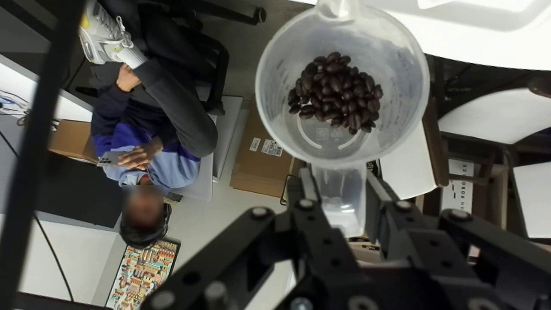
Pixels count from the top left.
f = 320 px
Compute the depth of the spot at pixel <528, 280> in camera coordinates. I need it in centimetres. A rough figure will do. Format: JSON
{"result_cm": 10}
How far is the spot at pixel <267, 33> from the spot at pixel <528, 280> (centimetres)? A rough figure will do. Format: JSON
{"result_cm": 177}
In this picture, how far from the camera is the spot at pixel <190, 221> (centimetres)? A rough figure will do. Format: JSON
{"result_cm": 256}
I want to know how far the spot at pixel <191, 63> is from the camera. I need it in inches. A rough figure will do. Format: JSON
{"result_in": 47}
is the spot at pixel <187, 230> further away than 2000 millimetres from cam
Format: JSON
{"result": true}
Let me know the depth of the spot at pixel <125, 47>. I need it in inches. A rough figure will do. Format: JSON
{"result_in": 34}
